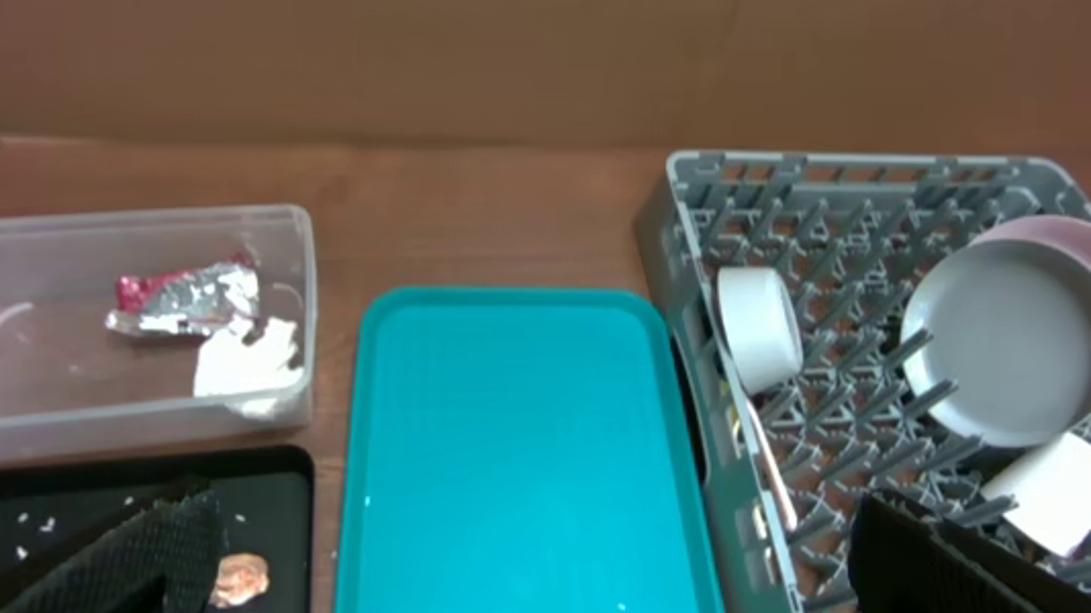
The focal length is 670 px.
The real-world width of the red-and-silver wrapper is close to 2.2 inches.
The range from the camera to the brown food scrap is 19.6 inches.
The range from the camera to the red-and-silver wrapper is 23.3 inches.
